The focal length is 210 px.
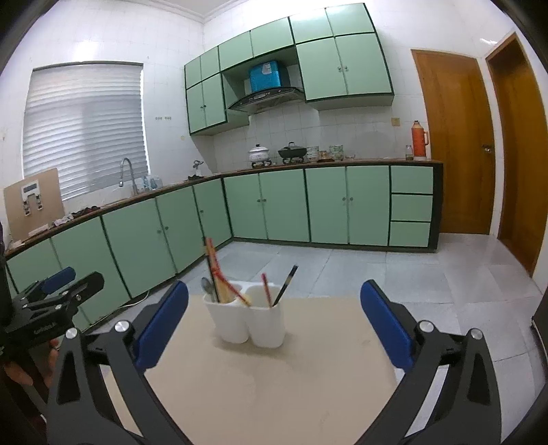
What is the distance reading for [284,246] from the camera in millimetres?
2090

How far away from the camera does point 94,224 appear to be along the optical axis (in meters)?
1.04

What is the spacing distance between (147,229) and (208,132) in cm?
160.7

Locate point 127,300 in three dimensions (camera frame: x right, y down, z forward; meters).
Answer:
(-1.132, 0.587, 1.242)

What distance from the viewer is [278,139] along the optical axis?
230.7 centimetres

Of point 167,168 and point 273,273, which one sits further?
point 167,168

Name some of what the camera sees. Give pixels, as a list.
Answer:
- chopsticks [214, 270]

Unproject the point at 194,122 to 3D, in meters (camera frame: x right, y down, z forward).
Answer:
(-0.988, -1.251, 2.235)

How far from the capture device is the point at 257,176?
199.8 centimetres

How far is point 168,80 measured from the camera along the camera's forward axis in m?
1.89

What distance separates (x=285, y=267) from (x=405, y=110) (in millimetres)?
1921

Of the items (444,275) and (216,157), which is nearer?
(444,275)

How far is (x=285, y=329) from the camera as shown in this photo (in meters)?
0.43

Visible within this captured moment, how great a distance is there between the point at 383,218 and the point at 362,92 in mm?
1074

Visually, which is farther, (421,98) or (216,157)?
(216,157)

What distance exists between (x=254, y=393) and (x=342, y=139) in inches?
86.97

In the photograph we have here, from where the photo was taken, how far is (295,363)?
335 mm

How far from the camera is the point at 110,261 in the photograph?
1.14 m
